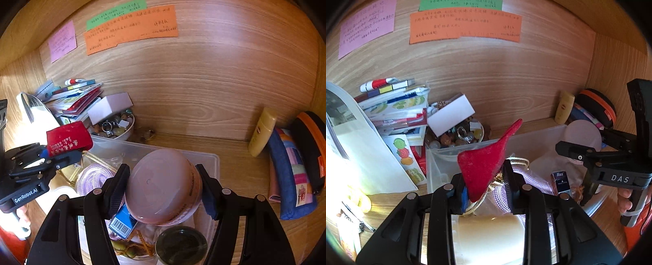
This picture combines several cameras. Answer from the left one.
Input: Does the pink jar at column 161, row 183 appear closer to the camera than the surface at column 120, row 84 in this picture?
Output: yes
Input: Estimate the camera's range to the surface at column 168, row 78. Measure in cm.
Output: 21.9 cm
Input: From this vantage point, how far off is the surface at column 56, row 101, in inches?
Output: 8.0 in
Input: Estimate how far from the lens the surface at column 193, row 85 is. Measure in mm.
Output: 213 mm
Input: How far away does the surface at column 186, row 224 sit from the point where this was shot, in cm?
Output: 10.3 cm
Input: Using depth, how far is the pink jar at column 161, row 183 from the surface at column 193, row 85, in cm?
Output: 19.2 cm
